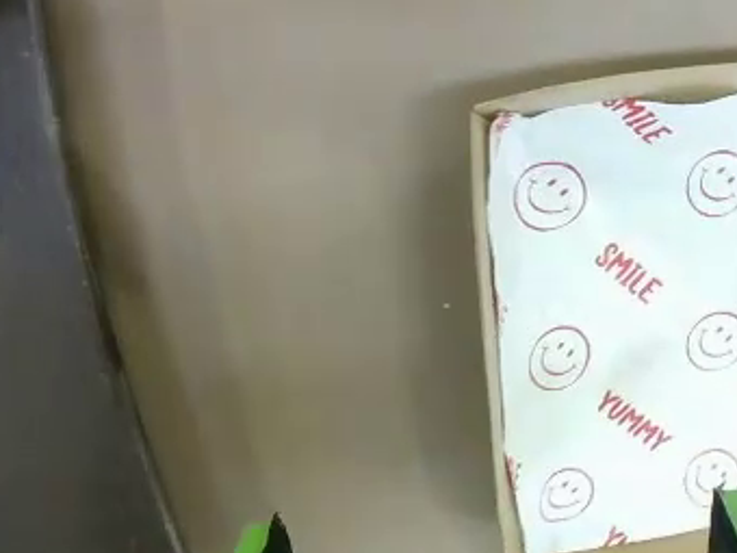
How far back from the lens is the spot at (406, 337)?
20.2 cm.

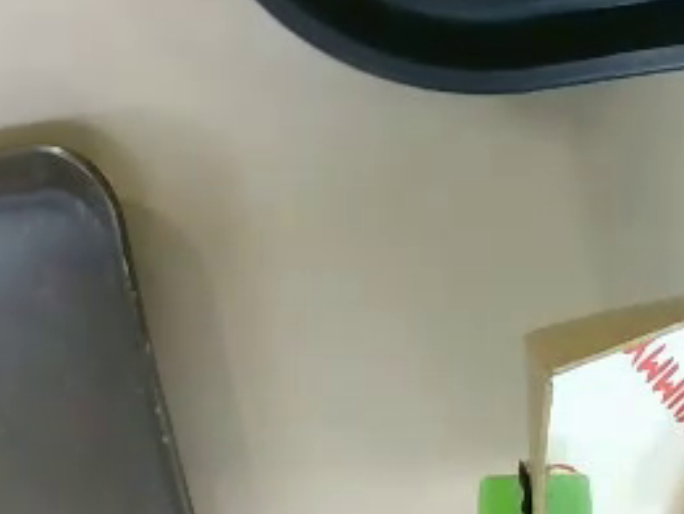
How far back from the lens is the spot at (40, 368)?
36.1 cm.

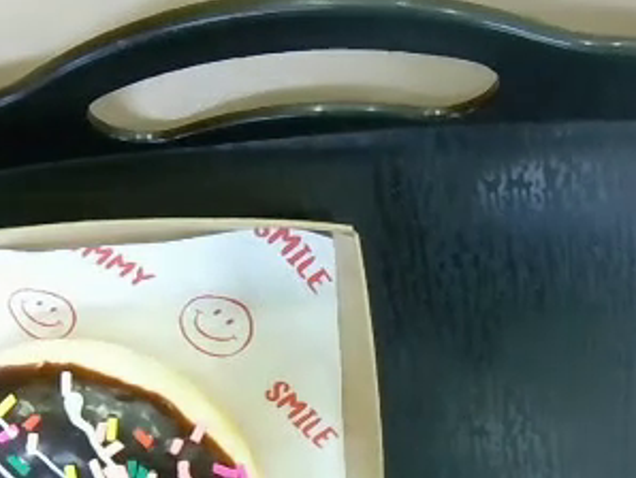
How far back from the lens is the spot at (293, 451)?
16.8 cm.

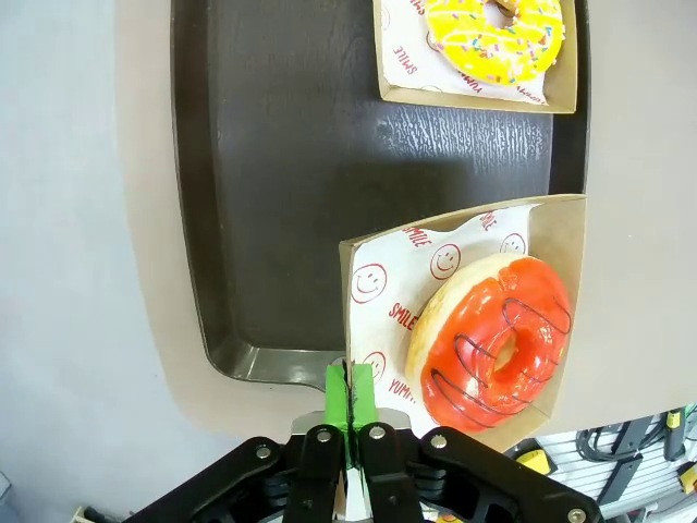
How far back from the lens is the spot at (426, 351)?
15.4 cm.

